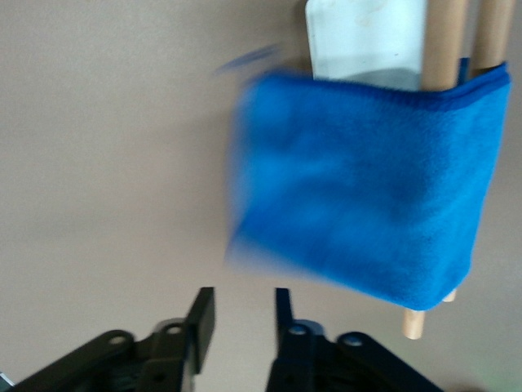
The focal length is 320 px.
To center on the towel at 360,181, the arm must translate right.
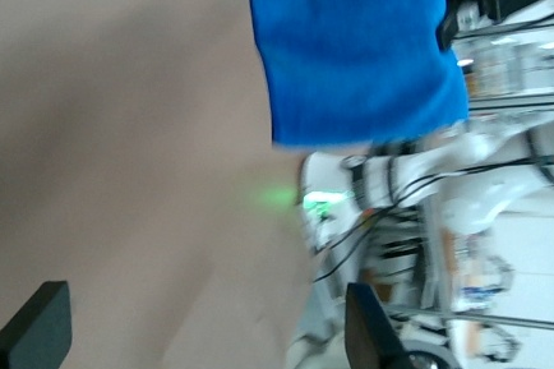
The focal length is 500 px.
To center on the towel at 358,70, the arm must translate right.
